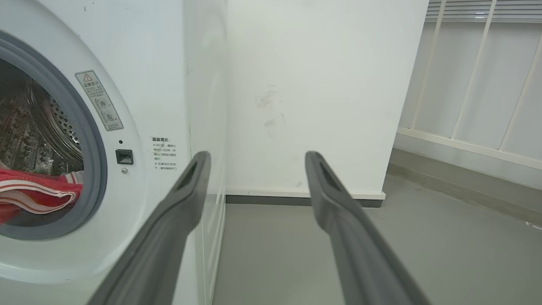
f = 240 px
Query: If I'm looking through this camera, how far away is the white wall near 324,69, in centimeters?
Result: 89.4 cm
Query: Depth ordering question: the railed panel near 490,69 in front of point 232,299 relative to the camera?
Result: No
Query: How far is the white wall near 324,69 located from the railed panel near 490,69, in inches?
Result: 40.4 in
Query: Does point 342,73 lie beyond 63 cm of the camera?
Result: Yes
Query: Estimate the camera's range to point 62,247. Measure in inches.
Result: 15.5 in
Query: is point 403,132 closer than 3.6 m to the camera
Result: Yes
